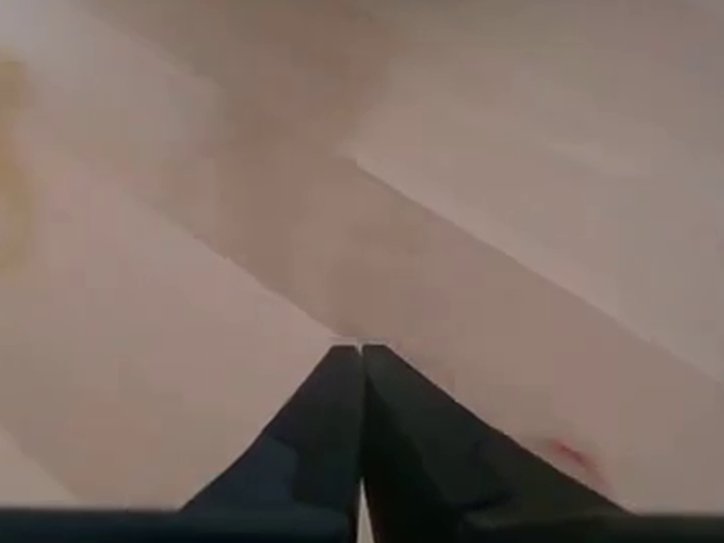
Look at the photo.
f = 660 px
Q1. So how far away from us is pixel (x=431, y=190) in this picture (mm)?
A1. 212 mm.

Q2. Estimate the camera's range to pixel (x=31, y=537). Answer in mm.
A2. 32 mm.

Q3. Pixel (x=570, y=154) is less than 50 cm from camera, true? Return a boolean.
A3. True

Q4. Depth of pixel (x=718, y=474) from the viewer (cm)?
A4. 18.1 cm.

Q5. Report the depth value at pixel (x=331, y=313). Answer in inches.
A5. 8.2 in.

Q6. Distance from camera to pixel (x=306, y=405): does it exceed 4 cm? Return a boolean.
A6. True

